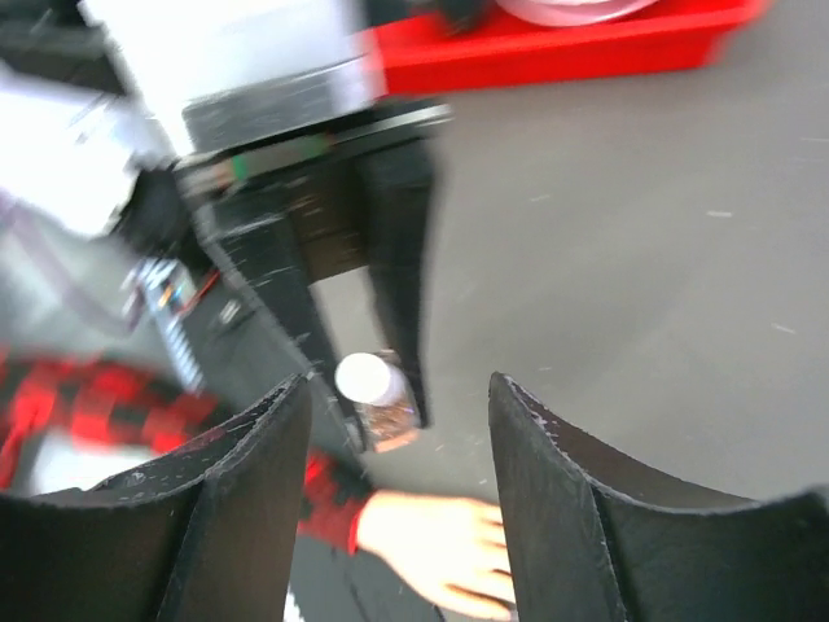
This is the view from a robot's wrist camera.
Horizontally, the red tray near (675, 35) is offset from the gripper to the right.
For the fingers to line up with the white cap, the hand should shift one centimetre to the left.
